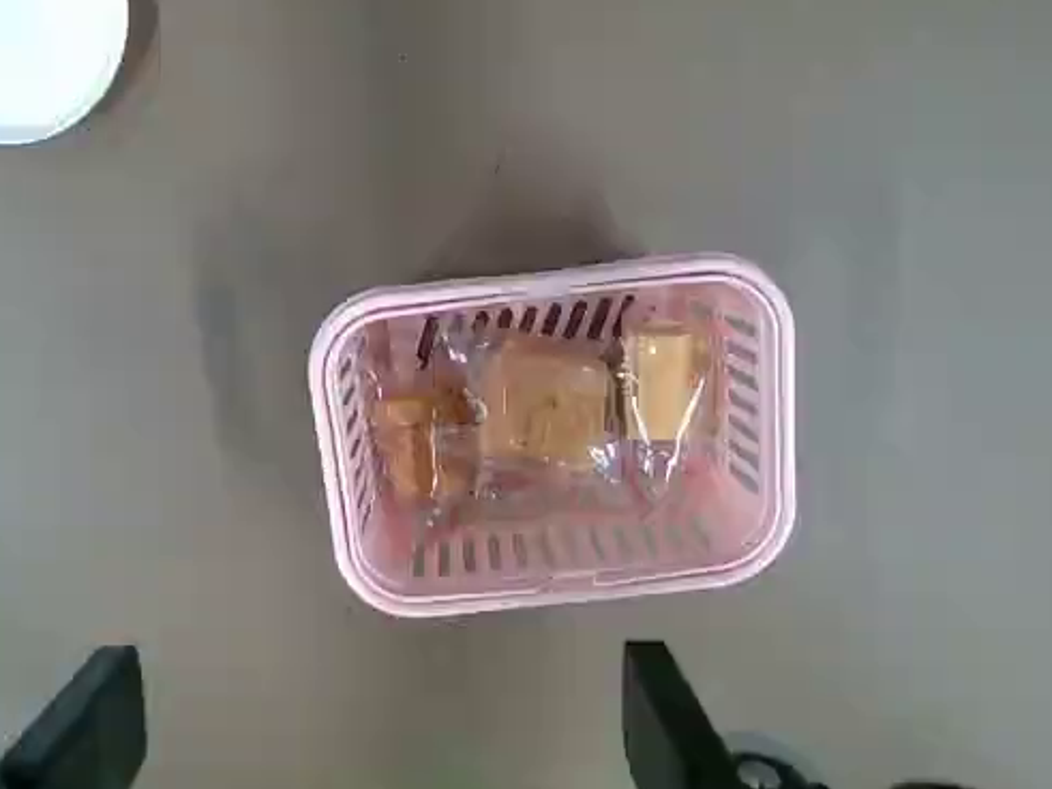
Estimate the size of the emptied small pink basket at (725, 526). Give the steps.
True size ≈ 27.4 cm
Edge pixels: (323, 464), (791, 410)
Size in the image = sqrt((791 - 323)^2 + (464 - 410)^2) = 471 px
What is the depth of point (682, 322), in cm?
54.9
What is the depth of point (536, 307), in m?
0.568
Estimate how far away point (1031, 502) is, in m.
0.635
